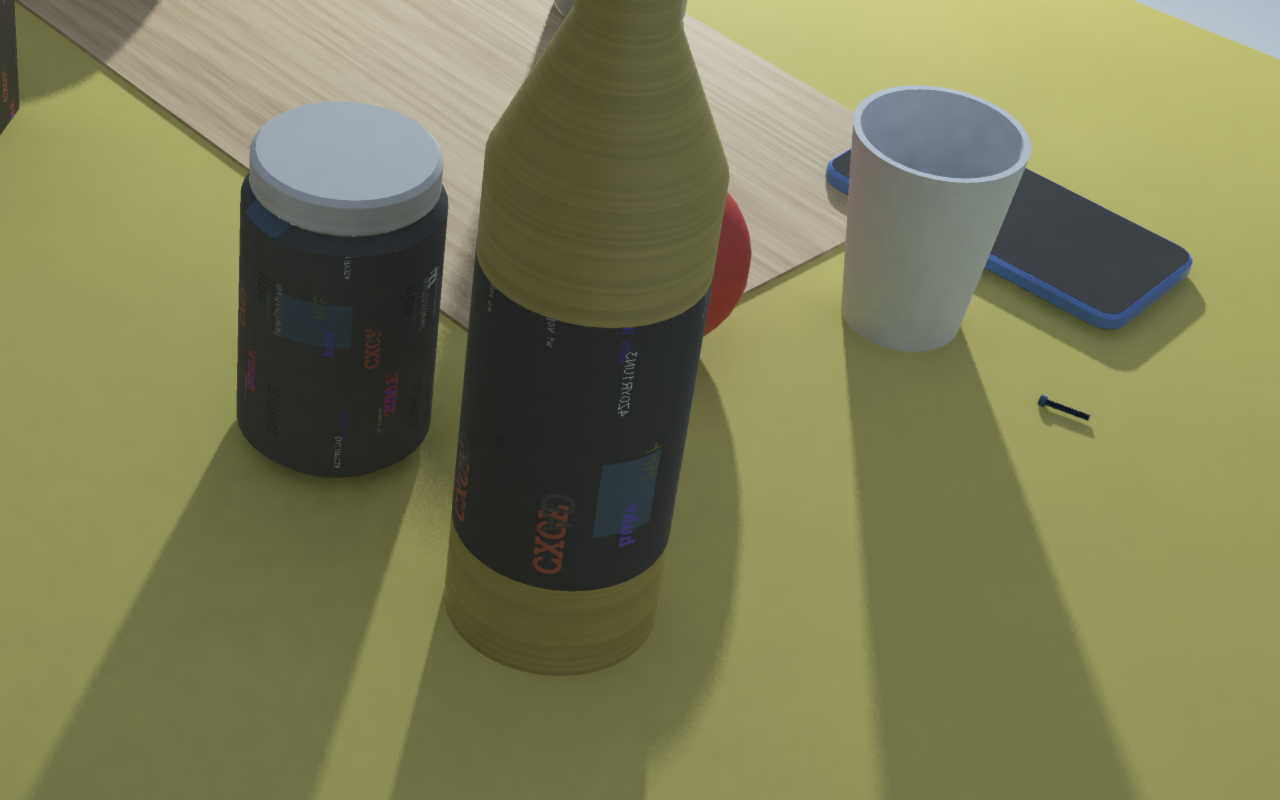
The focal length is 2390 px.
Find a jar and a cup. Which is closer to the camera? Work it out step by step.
Jar: at (339, 288), depth ≈ 82.9 cm
Cup: at (924, 217), depth ≈ 94.4 cm
Depths: 82.9 < 94.4
Closer to the camera: jar
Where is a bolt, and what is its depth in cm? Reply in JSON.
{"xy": [1062, 408], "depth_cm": 97.2}
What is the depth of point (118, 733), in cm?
77.7
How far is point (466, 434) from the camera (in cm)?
78.7
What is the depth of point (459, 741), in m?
0.793
